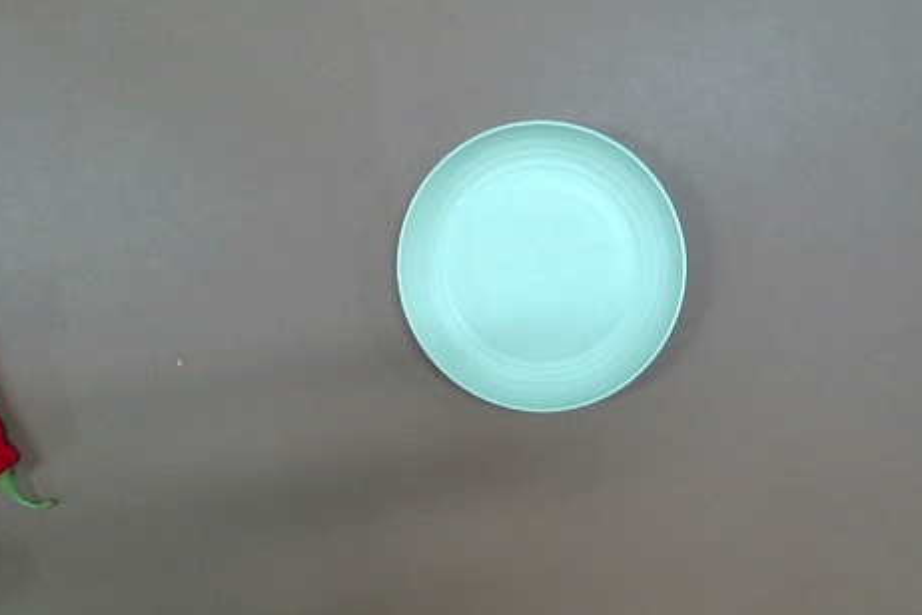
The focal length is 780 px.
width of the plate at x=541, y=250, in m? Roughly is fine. 0.22
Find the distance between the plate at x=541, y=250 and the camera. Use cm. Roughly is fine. 61
